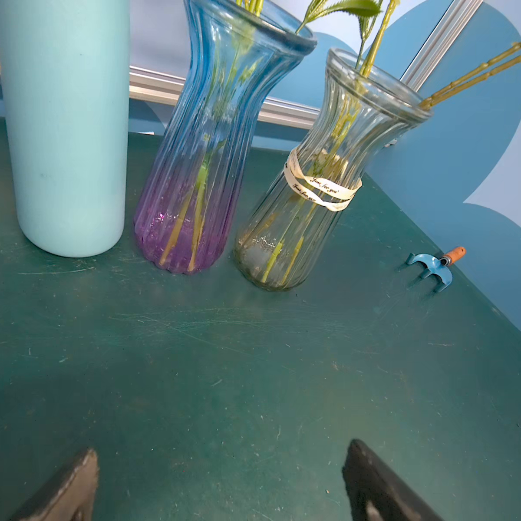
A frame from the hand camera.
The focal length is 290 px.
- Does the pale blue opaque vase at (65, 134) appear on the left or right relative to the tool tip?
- left
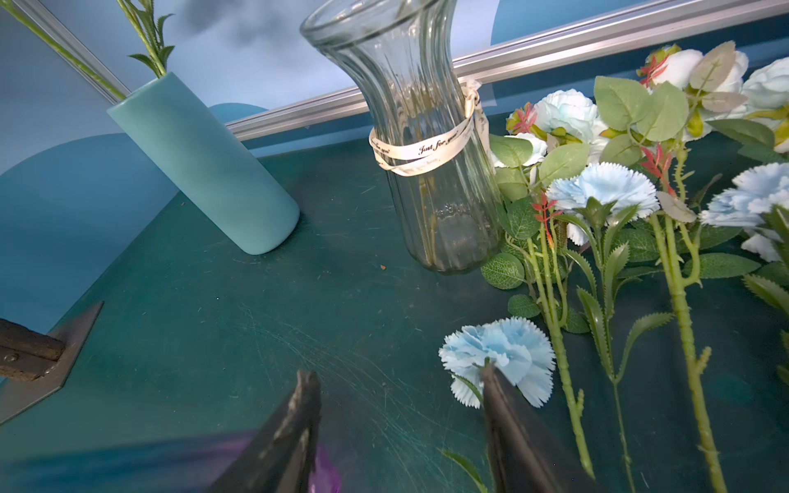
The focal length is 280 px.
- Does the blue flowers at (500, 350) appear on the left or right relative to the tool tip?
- right
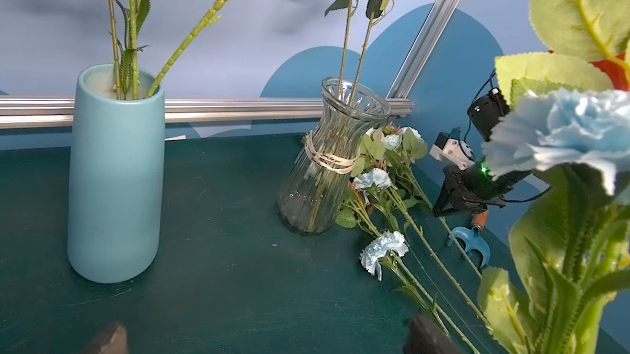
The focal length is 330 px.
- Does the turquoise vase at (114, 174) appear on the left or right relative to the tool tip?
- left
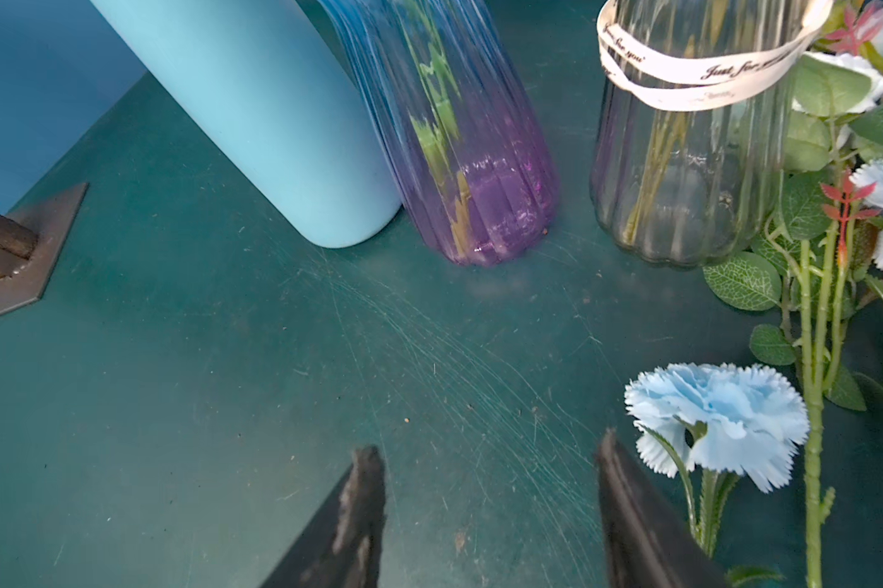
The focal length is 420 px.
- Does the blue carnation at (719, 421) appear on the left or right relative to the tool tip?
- right
